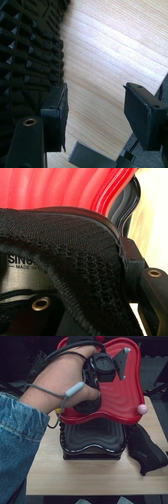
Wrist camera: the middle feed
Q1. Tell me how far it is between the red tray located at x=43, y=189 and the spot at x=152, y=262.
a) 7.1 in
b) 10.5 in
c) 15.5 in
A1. c) 15.5 in

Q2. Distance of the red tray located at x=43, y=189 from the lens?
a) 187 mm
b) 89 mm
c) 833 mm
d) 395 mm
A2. a) 187 mm

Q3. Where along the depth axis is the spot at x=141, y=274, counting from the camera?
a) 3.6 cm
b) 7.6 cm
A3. b) 7.6 cm

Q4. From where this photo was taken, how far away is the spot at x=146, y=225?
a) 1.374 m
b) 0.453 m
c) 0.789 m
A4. b) 0.453 m

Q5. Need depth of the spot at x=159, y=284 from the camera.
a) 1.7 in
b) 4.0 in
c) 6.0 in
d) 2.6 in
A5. d) 2.6 in

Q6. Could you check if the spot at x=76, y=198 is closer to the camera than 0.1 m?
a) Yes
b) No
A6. b) No

